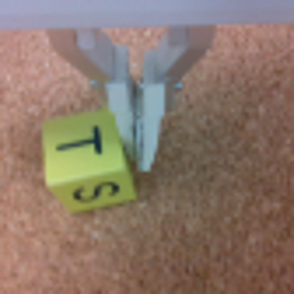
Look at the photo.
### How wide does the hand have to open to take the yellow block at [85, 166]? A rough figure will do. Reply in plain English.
32 mm, roughly.

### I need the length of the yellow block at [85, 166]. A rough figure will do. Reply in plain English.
I'd put the yellow block at [85, 166] at 46 mm.

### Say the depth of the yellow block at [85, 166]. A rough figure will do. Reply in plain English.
It's roughly 160 mm from the lens.

